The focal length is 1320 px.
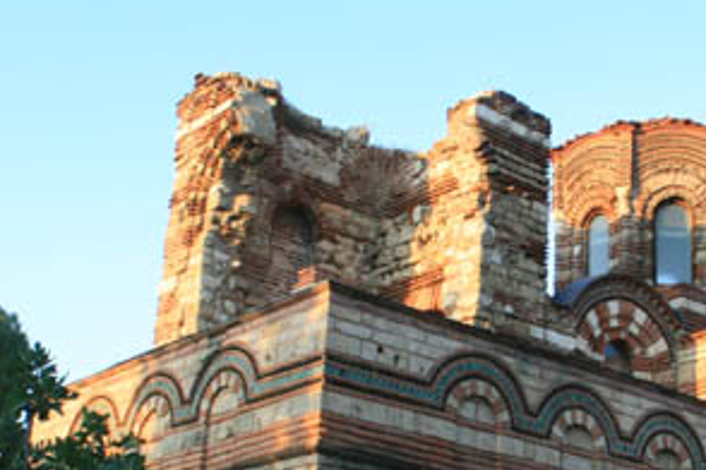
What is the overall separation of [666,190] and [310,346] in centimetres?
1289

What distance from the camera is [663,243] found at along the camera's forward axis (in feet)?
75.0

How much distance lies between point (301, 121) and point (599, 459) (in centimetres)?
705

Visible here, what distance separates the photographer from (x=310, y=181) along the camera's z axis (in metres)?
18.2

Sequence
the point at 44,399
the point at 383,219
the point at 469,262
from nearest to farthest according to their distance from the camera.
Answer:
the point at 44,399 < the point at 469,262 < the point at 383,219

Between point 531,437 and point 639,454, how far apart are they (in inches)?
65.3

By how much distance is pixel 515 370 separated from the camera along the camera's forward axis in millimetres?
12785

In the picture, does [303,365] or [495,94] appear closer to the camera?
[303,365]

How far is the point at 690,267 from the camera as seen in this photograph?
22381 millimetres

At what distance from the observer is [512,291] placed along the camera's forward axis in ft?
51.5

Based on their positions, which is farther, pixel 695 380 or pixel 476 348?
pixel 695 380

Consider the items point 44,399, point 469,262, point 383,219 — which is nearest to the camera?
point 44,399

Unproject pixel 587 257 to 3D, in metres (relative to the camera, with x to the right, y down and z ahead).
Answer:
(4.22, 0.39, 23.62)

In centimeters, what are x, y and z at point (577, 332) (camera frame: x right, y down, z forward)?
(295, 127, 1717)

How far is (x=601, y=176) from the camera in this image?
23660 mm

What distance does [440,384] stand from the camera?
479 inches

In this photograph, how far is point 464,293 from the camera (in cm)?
1552

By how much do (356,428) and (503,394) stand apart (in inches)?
72.1

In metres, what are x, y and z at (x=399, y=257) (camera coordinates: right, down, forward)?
(0.64, 0.31, 18.20)

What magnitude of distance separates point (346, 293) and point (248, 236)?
5.41 metres

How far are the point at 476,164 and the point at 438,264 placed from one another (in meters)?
1.97

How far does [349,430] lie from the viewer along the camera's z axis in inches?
450

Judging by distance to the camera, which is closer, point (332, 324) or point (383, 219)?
point (332, 324)
